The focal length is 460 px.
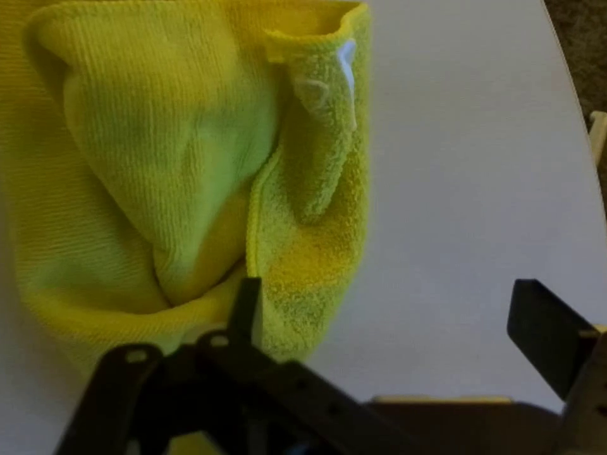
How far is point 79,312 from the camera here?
18.4cm

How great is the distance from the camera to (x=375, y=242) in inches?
10.33

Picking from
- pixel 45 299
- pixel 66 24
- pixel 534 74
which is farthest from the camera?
pixel 534 74

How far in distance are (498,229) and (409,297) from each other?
0.070 meters

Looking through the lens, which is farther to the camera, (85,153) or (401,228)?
(401,228)

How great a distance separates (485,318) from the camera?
0.310 m

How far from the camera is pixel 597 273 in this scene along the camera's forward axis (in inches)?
12.80

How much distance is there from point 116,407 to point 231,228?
12.2 cm

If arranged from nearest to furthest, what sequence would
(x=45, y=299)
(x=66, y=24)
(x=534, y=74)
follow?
(x=66, y=24) < (x=45, y=299) < (x=534, y=74)

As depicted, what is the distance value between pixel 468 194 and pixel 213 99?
0.166 m

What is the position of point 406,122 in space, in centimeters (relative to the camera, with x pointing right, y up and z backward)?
(5.4, 5.5, -24.4)

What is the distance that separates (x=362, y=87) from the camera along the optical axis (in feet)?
0.723

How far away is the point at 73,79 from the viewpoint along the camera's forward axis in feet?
0.498

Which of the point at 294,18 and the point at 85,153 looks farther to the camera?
the point at 294,18

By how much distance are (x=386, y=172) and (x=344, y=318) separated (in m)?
0.088

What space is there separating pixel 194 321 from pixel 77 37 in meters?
0.114

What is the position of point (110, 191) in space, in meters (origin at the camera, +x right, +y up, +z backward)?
(-0.072, 0.013, -0.172)

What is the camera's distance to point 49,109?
0.174 m

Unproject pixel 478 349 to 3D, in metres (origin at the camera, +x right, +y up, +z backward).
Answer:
(0.120, -0.084, -0.319)

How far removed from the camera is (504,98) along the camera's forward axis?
25.8 centimetres

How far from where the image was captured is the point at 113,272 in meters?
0.191

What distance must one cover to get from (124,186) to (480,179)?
197 mm
